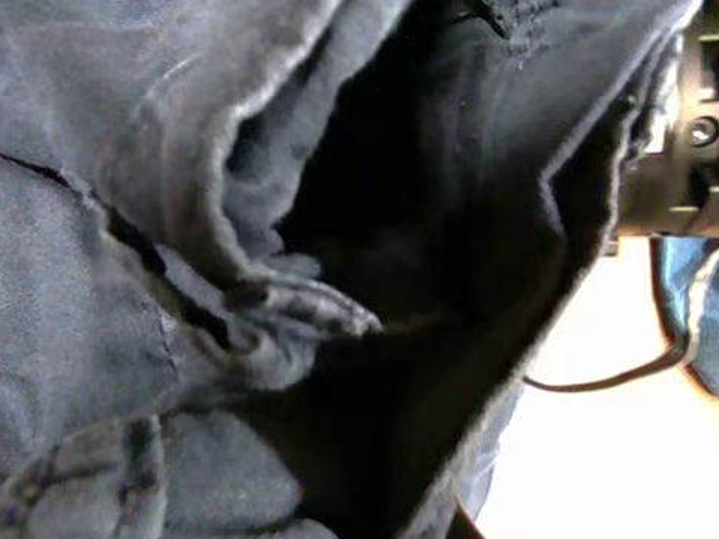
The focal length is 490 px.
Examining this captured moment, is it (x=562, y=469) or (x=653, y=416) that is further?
(x=653, y=416)

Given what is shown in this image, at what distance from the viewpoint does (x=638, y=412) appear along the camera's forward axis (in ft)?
0.929

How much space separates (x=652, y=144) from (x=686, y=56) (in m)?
0.017

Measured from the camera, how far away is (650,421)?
0.289 metres

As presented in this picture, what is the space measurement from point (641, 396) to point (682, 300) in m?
0.063

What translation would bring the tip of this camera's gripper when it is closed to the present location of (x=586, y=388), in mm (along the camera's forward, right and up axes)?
(165, 122, -31)

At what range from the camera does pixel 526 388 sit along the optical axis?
0.788 ft

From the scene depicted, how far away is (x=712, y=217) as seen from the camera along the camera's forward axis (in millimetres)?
101

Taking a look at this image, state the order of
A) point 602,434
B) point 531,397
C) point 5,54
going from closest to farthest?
point 5,54 → point 531,397 → point 602,434

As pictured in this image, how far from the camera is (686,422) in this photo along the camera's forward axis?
30.8 centimetres

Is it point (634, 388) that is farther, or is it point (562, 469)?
point (634, 388)

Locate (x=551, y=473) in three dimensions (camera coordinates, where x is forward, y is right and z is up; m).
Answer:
(0.250, 0.101, -0.107)

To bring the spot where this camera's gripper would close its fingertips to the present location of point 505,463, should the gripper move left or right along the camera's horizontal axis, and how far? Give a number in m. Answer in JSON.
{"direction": "right", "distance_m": 0.069}

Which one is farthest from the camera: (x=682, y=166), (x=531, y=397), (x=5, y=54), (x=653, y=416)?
(x=653, y=416)

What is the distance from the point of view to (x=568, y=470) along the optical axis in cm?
25.5

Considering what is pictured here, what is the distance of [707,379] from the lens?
0.299 m

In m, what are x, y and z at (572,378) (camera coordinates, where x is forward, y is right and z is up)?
(0.256, 0.115, -0.058)

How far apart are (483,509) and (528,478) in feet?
0.102

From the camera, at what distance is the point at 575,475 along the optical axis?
258 mm

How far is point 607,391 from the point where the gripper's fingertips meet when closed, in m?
0.225

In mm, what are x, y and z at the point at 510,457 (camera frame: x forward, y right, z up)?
(236, 74, -93)

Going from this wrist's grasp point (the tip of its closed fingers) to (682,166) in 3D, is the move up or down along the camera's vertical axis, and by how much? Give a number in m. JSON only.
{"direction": "up", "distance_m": 0.055}

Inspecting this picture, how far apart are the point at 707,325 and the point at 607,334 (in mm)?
77

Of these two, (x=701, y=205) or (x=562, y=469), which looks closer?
(x=701, y=205)

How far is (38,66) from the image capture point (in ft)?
0.454

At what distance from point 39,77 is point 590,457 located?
0.975ft

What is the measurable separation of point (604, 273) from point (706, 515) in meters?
0.202
